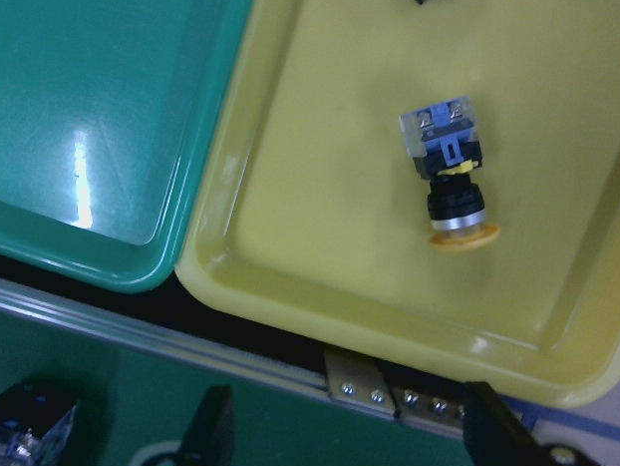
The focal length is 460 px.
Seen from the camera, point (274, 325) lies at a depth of 25.0 centimeters.
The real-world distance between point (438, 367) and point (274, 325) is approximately 9.4 centimeters.
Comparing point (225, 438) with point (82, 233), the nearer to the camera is point (225, 438).
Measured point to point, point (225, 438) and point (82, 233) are 17.0 centimeters apart.
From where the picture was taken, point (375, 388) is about 23.7 centimeters away.
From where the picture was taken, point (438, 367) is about 25.7 centimeters away.
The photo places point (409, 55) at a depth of 25.3 centimeters.
